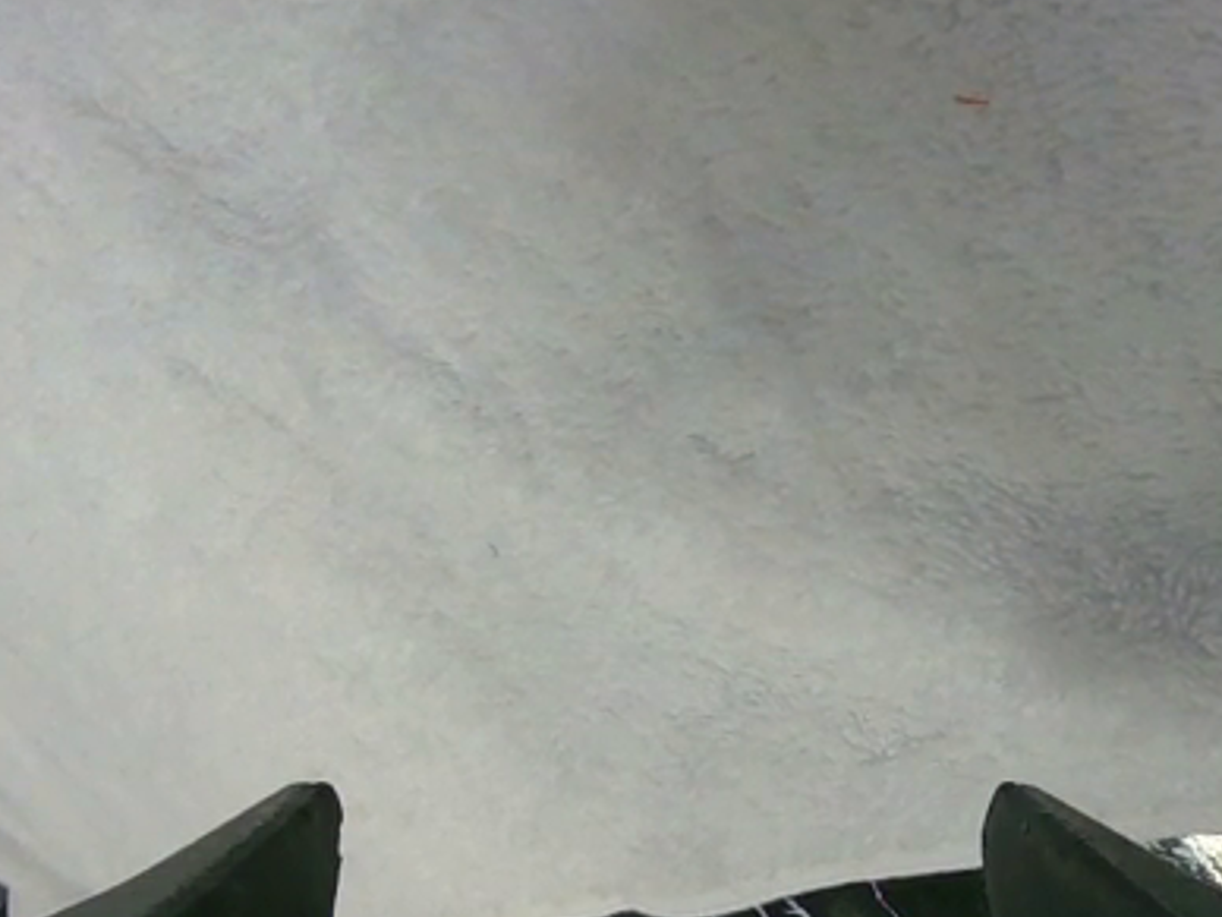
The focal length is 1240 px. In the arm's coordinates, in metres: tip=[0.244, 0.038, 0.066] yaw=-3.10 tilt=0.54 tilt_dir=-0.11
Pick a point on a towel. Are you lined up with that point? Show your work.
Towel: pixel (666, 379)
Going straight down, the gripper lands at: (855, 536)
Gap right in the image ≈ -0.032 m
Gap up in the image ≈ 0.017 m
Image right, in the arm's axes = (cos(yaw), sin(yaw)) = (cos(-3.10), sin(-3.10)) = (-0.999, -0.042)
Image up, in the arm's axes = (-sin(yaw), cos(yaw)) = (0.042, -0.999)
Move = gap right × image right + gap up × image up = -0.032 × (-0.999, -0.042) + 0.017 × (0.042, -0.999) = (0.033, -0.016) m
Goal = tip + move = (0.244, 0.038) + (0.033, -0.016) = (0.277, 0.022) m
Distance to move = √(0.033² + (-0.016)²) = 0.037 m
Lined up (within 0.02 m)? 0.037 ≥ 0.02, so no
